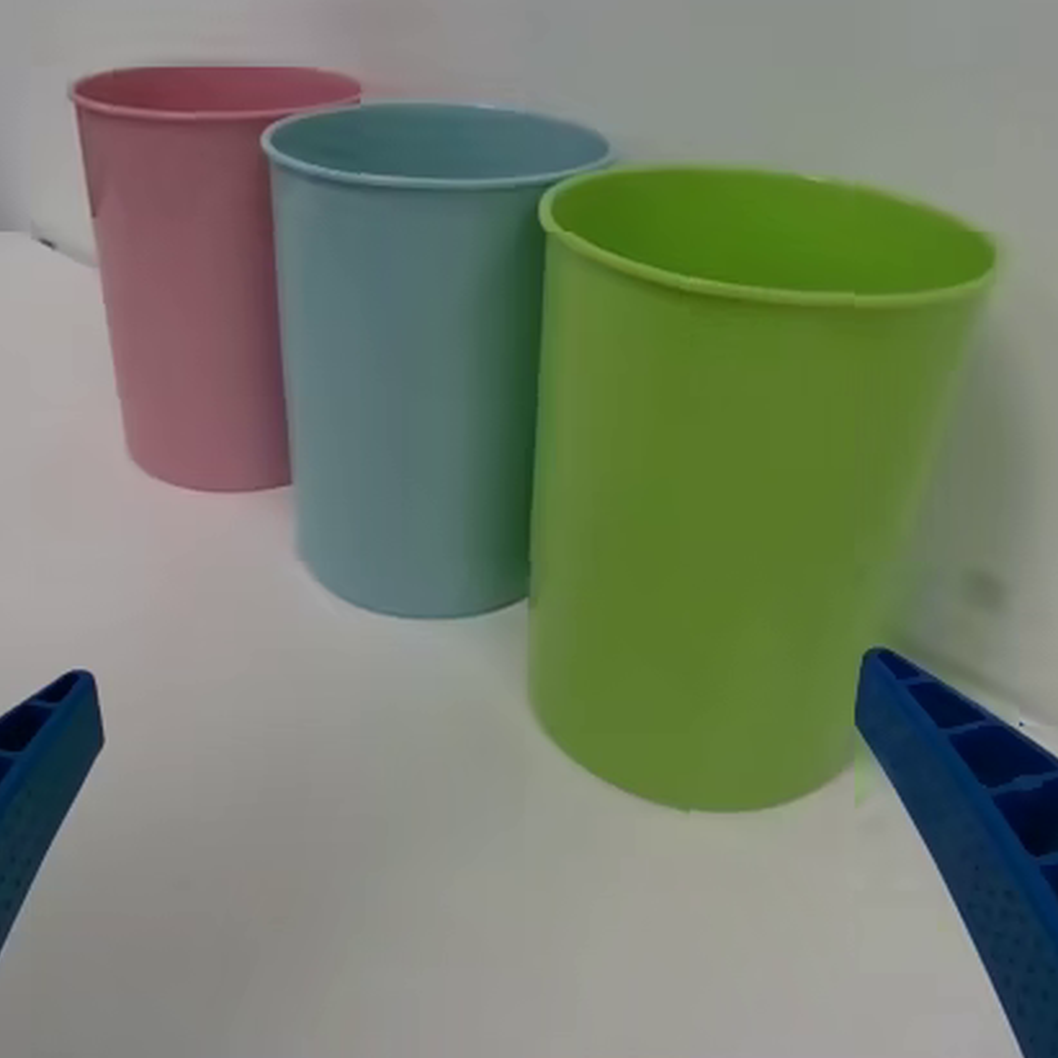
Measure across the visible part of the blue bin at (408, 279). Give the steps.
Real size ≈ 26.5 cm
Opposite edges: (350, 600), (443, 107)
Size in the image = √((443 - 350)² + (600 - 107)²) = 502 px
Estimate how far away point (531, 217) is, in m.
0.415
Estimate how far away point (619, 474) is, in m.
0.357
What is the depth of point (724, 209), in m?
0.446
